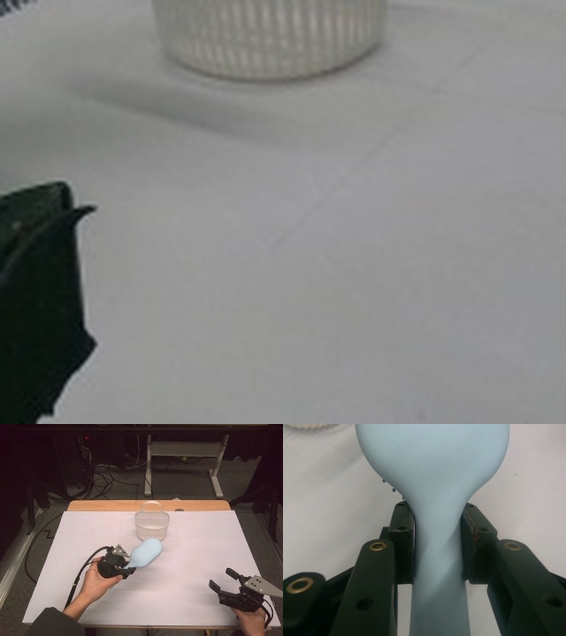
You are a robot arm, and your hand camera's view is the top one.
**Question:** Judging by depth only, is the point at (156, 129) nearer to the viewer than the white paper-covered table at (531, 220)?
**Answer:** no

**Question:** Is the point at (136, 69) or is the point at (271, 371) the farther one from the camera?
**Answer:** point at (136, 69)

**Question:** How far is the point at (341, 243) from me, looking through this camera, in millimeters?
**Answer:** 251

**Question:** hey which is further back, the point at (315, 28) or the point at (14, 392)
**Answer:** point at (315, 28)

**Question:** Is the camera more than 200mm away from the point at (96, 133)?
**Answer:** yes

